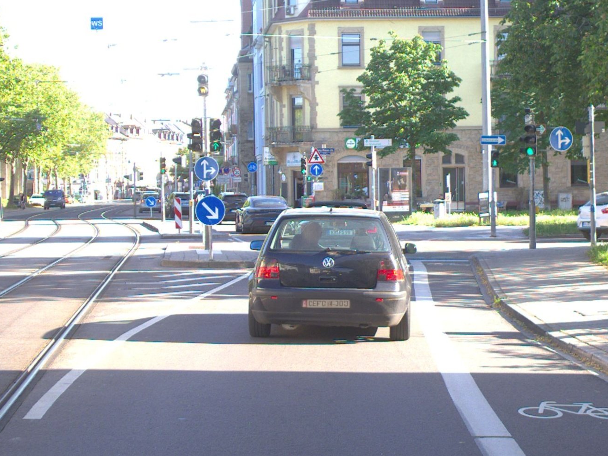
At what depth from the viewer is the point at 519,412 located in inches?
446

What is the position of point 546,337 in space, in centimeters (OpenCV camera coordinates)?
(272, 122, 1782)

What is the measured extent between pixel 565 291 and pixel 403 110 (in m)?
56.1

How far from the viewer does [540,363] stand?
48.3 feet

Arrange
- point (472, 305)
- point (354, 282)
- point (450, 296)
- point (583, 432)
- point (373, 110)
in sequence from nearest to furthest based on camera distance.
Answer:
point (583, 432) < point (354, 282) < point (472, 305) < point (450, 296) < point (373, 110)

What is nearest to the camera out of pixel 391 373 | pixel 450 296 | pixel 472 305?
pixel 391 373

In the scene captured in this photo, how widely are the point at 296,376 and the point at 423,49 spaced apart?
6522 cm

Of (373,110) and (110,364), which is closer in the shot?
(110,364)

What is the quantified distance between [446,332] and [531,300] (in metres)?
4.22

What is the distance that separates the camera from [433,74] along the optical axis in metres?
77.8

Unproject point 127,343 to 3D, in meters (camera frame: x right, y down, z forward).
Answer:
(-1.78, 1.16, 16.03)

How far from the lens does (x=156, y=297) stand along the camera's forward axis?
75.1ft

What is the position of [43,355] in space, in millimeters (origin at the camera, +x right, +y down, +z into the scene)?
(-2439, 1185, 14921)

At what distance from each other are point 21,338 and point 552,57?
22146 mm

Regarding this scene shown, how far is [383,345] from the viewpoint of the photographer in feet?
53.3

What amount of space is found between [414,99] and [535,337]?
60864 mm

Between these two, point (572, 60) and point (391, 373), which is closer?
point (391, 373)

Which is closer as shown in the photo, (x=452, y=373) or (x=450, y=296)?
(x=452, y=373)

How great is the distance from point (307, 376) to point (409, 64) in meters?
66.3

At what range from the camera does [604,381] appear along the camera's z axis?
1347 cm

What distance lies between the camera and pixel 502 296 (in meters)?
24.3

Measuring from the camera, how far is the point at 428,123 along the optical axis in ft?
251

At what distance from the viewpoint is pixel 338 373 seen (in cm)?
1368
